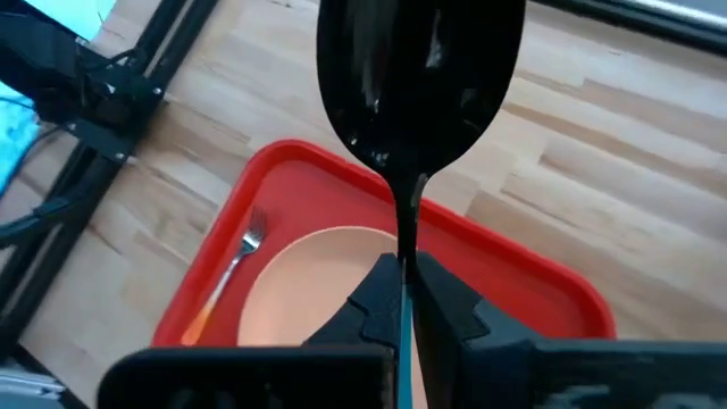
(1) Can you tell how far the dark bowl at (410, 78) is from the camera in centimeters? Roughly is fine.
Solution: 9
(2) How long would a straight line from pixel (64, 136) to pixel (341, 228) be in centimeters? Roughly is fine.
Solution: 50
(3) Tell me which of pixel (98, 339) and pixel (585, 193) is more distant from the lens.
Solution: pixel (98, 339)
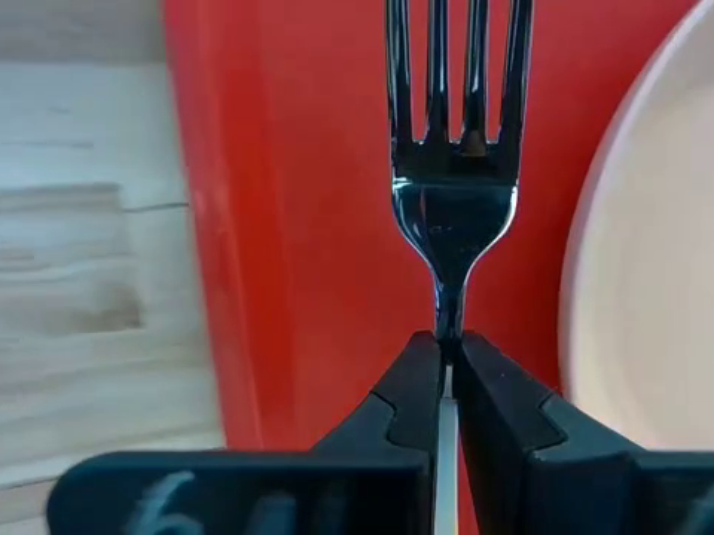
(4) Can you tell how far the fork at (451, 164) is from the camera in centimeters? Roughly is fine.
Solution: 9
(5) How long would a straight line from pixel (95, 240) to the fork at (451, 164) be in centimeters? Roughly is fine.
Solution: 11
(6) Tell me which of pixel (567, 297) and pixel (375, 278) is more distant from the lens.
Solution: pixel (375, 278)
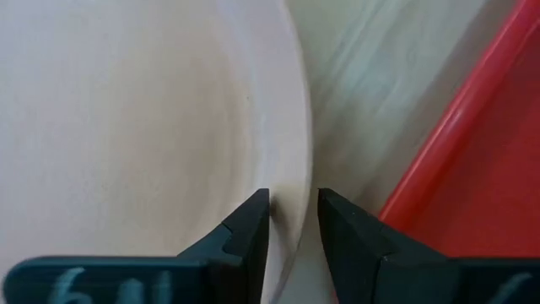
(7) Can you tell how far the tray at (472, 169) is from the camera in centimeters? Roughly is fine.
Solution: 12
(8) How long would a straight line from pixel (274, 258) to the tray at (472, 169) be in centimeters? Roughly is fine.
Solution: 9
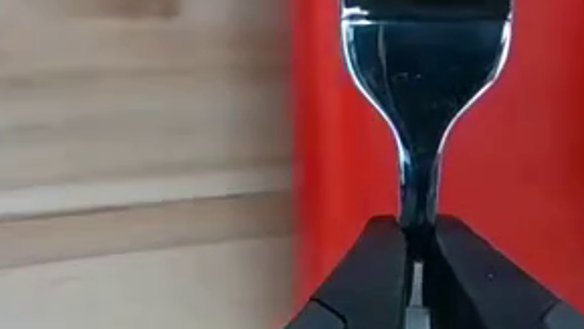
(9) Can you tell how far the fork at (421, 9) is from the camera in centimeters? Roughly is fine.
Solution: 9
(10) How long would a straight line from the fork at (421, 9) to pixel (116, 245) be in centimeters? Roughly is fine.
Solution: 11
